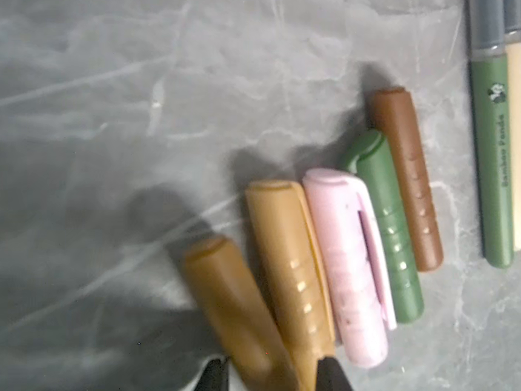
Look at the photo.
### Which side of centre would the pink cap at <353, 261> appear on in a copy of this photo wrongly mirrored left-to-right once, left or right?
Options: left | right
left

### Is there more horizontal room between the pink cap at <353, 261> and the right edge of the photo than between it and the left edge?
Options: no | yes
no

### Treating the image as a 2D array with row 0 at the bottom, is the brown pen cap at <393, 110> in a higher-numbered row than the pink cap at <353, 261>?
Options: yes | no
yes

